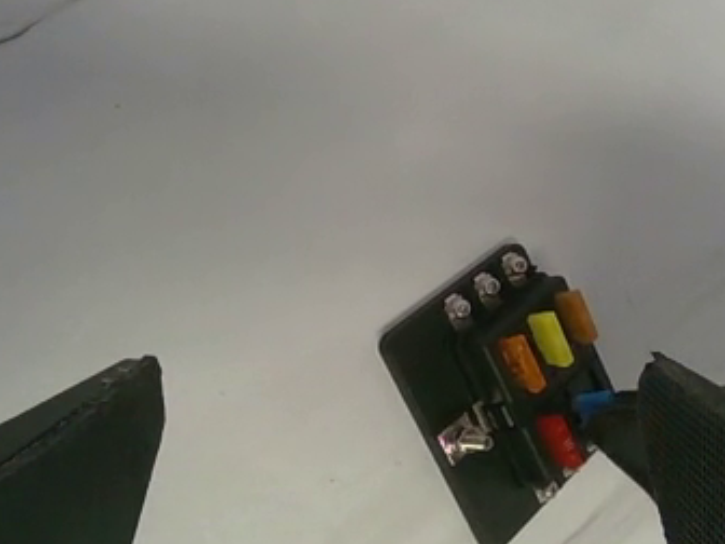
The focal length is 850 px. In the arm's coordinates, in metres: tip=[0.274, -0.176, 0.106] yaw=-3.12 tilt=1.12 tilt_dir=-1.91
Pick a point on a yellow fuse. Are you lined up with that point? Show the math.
Yellow fuse: pixel (551, 337)
Going straight down, the gripper lands at: (161, 368)
Offset right in the picture ~ 0.119 m
Offset up in the picture ~ 0.009 m
Picture right, in the arm's axes = (cos(yaw), sin(yaw)) = (cos(-3.12), sin(-3.12)) = (-1.000, -0.022)
Picture up, in the arm's axes = (-sin(yaw), cos(yaw)) = (0.022, -1.000)
Move = offset right * picture right + offset up * picture up = 0.119 * (-1.000, -0.022) + 0.009 * (0.022, -1.000) = (-0.119, -0.012) m
New position = tip + move = (0.274, -0.176) + (-0.119, -0.012) = (0.155, -0.188) m
Distance to move = sqrt((-0.119)**2 + (-0.012)**2) = 0.120 m
Lined up (within 0.02 m)? 0.120 >= 0.02, so no
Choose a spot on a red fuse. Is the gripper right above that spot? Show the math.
Red fuse: pixel (555, 434)
Going straight down, the gripper lands at: (161, 368)
Offset right in the picture ~ 0.122 m
Offset up in the picture ~ -0.022 m
Picture right, in the arm's axes = (cos(yaw), sin(yaw)) = (cos(-3.12), sin(-3.12)) = (-1.000, -0.022)
Picture up, in the arm's axes = (-sin(yaw), cos(yaw)) = (0.022, -1.000)
Move = offset right * picture right + offset up * picture up = 0.122 * (-1.000, -0.022) + (-0.022) * (0.022, -1.000) = (-0.122, 0.019) m
New position = tip + move = (0.274, -0.176) + (-0.122, 0.019) = (0.152, -0.157) m
Distance to move = sqrt((-0.122)**2 + 0.019**2) = 0.123 m
Lined up (within 0.02 m)? 0.123 >= 0.02, so no
